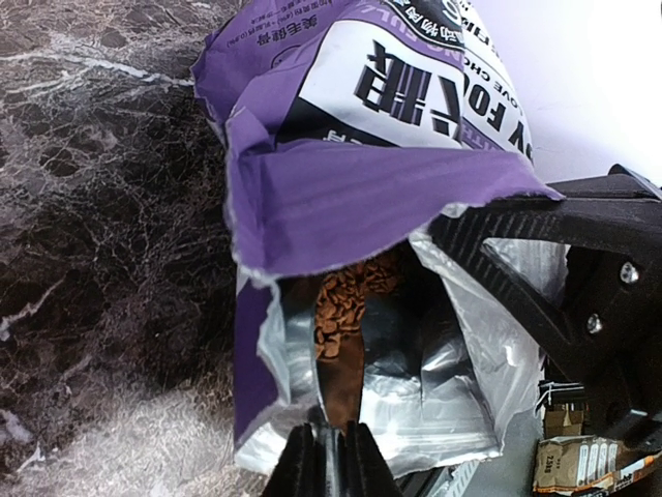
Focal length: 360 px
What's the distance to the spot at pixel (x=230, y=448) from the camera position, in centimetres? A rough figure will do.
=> That's 16 centimetres.
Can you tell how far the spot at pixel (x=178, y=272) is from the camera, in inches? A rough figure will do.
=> 7 inches from the camera.
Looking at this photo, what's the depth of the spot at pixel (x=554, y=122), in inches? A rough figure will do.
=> Close to 19 inches.
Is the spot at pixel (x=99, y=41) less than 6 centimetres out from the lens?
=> No
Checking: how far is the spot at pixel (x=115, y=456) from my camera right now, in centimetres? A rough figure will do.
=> The depth is 12 centimetres.
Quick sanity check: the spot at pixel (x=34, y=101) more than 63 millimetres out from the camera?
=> Yes
